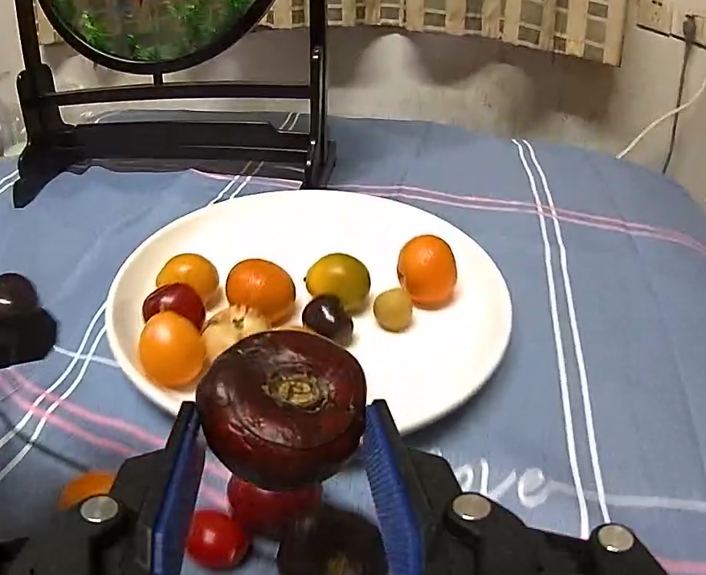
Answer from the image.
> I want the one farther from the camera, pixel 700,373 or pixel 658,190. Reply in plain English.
That's pixel 658,190.
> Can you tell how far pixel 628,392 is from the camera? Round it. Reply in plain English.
It's about 27 cm away.
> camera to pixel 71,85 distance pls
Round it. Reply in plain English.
About 118 cm.
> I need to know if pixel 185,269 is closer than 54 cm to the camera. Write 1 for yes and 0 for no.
1
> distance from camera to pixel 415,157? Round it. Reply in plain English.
Its depth is about 53 cm.
